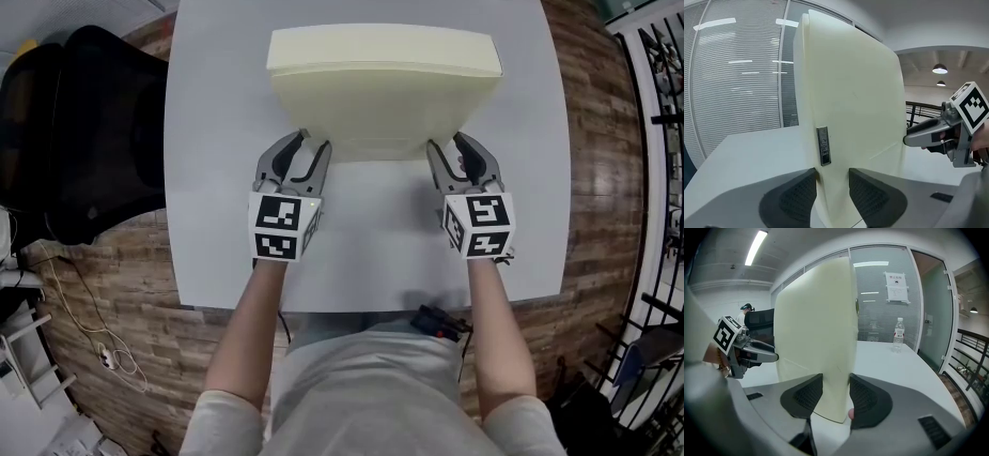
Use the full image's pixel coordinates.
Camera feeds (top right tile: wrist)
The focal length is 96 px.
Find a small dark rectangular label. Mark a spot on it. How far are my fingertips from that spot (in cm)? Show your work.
Where the fingertips would meet: pixel (840, 166), depth ≈ 11.0 cm
Small dark rectangular label: pixel (823, 146), depth ≈ 9.7 cm
Forward = object depth - fingertip depth = 9.7 - 11.0 = -1.3 cm
Right of the fingertips ≈ -1.9 cm
Down from the fingertips ≈ -2.8 cm
Total distance = sqrt(forward^2 + right^2 + down^2) = sqrt((-1.3)^2 + (-1.9)^2 + (-2.8)^2) = 3.6 cm
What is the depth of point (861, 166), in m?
0.117
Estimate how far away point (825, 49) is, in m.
0.094
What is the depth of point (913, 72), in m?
3.501
